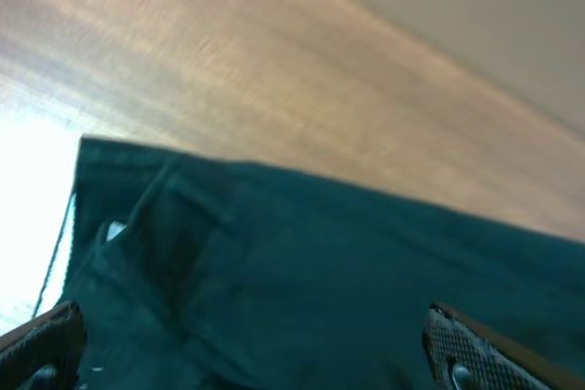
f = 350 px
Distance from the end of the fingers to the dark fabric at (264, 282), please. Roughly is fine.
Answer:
140 millimeters
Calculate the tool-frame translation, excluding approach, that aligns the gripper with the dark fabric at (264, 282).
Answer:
6 millimeters to the right, 82 millimeters down
